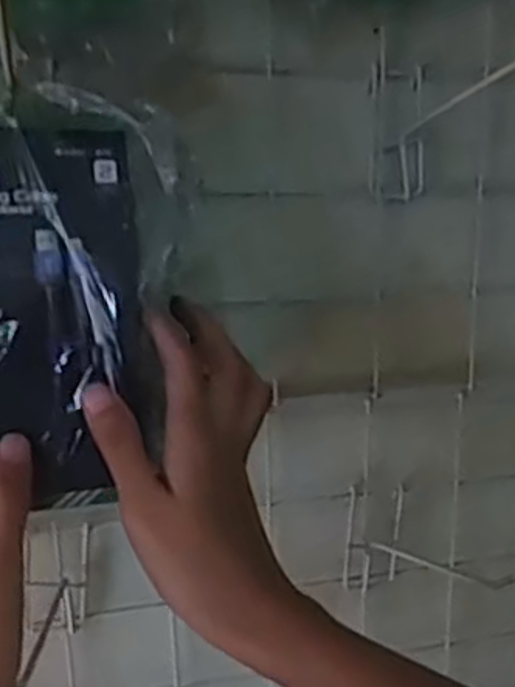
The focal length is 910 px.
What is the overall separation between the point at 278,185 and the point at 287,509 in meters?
0.190

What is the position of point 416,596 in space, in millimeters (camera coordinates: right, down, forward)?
(106, 169, 588)

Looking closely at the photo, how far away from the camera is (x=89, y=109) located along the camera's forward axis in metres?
0.386

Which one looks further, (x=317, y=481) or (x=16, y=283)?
(x=317, y=481)

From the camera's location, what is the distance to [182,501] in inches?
13.81

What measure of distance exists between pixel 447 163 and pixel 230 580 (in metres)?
0.269

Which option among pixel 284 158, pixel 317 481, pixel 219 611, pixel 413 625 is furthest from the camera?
pixel 413 625

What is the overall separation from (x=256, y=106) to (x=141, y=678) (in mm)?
339

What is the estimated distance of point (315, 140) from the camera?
19.07 inches

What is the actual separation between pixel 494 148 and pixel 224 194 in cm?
15.7

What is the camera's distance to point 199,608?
347mm

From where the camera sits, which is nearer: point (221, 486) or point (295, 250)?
point (221, 486)

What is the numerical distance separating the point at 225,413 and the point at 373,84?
20.0 cm

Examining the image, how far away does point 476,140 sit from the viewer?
0.503 metres

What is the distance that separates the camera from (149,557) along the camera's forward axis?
1.145 ft

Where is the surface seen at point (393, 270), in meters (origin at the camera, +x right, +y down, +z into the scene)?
(0.076, -0.041, 0.508)

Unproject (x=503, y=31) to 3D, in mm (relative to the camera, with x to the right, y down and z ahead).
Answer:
(130, -163, 479)

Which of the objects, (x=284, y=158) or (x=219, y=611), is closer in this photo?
(x=219, y=611)

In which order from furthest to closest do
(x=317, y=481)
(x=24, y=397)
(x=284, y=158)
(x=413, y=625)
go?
1. (x=413, y=625)
2. (x=317, y=481)
3. (x=284, y=158)
4. (x=24, y=397)

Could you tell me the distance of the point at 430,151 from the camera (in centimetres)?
49.3

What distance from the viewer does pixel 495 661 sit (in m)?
0.616

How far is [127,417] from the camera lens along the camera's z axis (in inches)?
14.38

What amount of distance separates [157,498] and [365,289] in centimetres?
20.6
